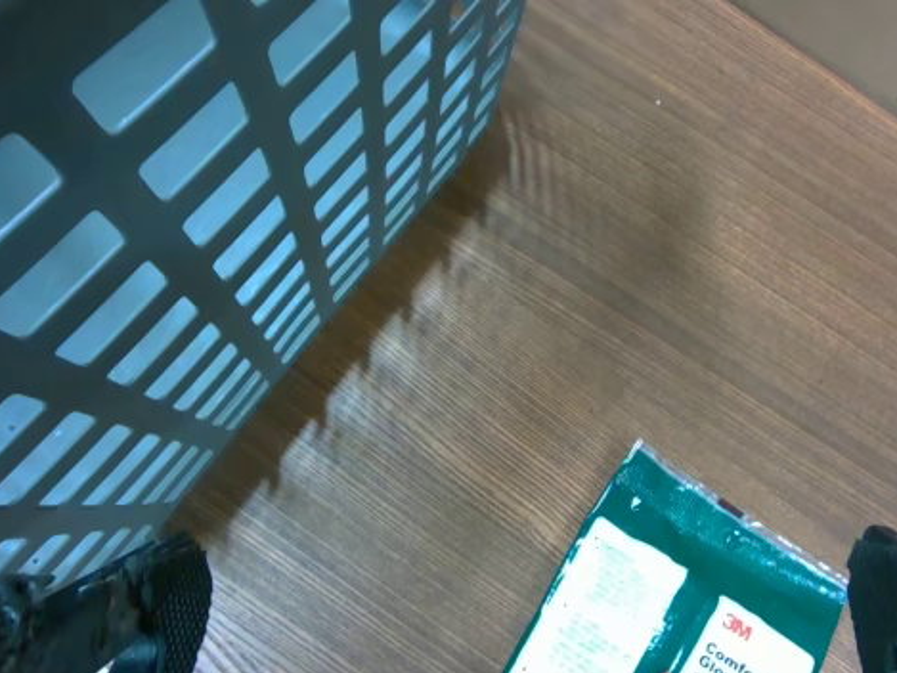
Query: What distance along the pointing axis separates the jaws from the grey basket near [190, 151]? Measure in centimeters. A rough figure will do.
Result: 6 cm
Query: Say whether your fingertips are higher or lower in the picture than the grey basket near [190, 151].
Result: lower
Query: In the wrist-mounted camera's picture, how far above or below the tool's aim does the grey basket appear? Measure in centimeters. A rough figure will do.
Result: up 5 cm
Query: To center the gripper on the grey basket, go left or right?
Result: left
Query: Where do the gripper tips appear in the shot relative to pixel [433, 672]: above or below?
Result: above
